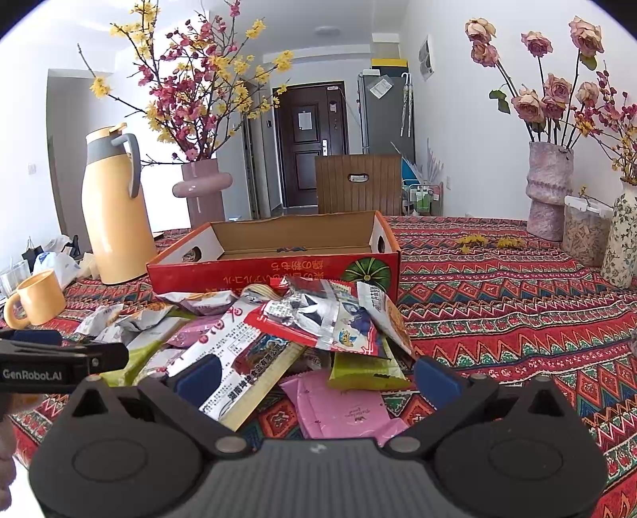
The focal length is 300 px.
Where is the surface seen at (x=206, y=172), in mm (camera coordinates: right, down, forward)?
(-260, -265, 610)

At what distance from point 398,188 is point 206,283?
107.9 cm

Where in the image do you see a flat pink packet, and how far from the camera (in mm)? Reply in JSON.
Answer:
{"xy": [342, 407], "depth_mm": 191}

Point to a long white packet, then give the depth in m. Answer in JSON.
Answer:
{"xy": [239, 359], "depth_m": 0.223}

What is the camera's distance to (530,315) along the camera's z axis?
0.298m

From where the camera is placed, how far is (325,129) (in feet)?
14.305

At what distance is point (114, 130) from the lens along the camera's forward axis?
0.402m

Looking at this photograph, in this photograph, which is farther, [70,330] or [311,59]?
[311,59]

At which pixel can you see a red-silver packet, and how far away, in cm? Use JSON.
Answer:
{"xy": [319, 319], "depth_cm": 20.9}

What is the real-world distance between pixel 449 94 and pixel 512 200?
1015mm

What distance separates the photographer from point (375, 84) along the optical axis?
99.62 inches

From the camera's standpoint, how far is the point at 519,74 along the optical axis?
0.678 metres

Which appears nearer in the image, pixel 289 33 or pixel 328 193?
pixel 328 193

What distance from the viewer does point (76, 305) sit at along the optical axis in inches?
16.38

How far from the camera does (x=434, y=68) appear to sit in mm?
1621

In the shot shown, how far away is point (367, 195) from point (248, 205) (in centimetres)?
258.2

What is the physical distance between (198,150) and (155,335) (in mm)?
478

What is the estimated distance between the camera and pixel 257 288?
29.3 centimetres

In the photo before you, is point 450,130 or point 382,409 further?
point 450,130

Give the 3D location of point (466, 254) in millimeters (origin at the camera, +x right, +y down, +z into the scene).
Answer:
(268, -61, 493)

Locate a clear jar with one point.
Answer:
[585, 231]
